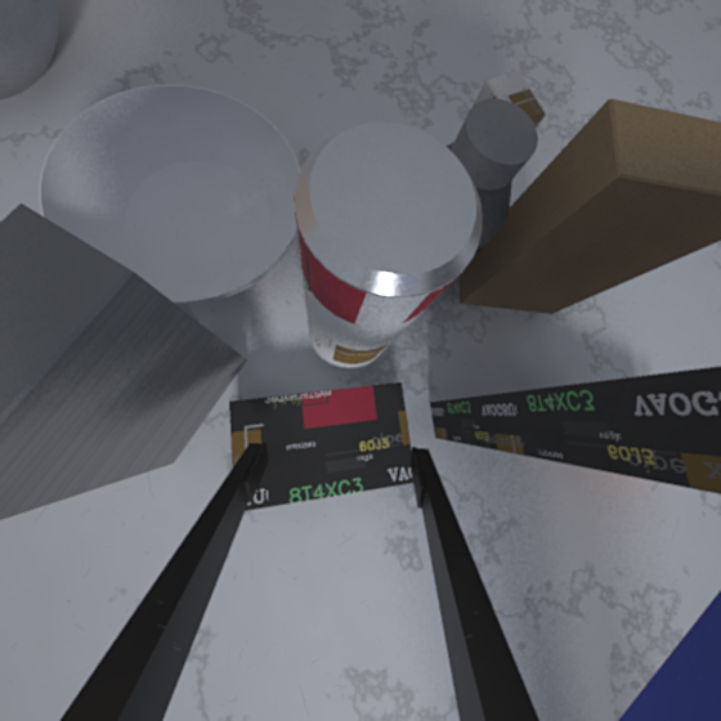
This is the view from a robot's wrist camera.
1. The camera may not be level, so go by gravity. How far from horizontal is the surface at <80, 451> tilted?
90°
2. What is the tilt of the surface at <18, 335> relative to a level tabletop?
0°
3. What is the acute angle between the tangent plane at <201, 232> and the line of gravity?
90°
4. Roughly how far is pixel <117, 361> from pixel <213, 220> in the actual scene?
0.154 m
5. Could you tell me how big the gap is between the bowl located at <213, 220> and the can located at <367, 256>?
0.029 m
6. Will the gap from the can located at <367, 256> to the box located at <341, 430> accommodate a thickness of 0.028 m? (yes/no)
no
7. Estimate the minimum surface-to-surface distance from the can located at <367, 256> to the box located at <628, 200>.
0.061 m
